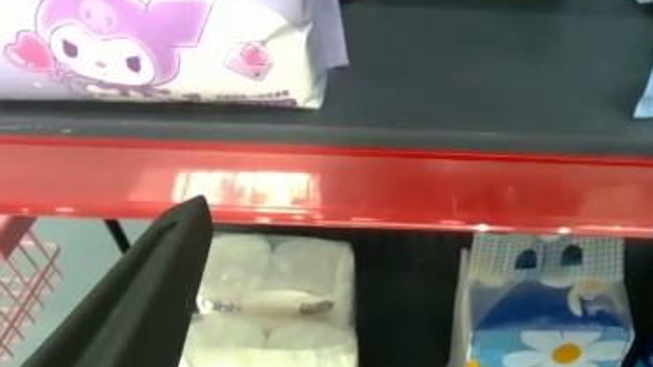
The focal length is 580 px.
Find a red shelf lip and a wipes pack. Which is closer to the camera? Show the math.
Red shelf lip: at (286, 184), depth ≈ 29.1 cm
Wipes pack: at (161, 9), depth ≈ 24.9 cm
Compare the depths: 24.9 < 29.1
Closer to the camera: wipes pack
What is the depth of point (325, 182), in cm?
29.1
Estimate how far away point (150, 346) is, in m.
0.095
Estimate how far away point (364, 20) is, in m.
0.369
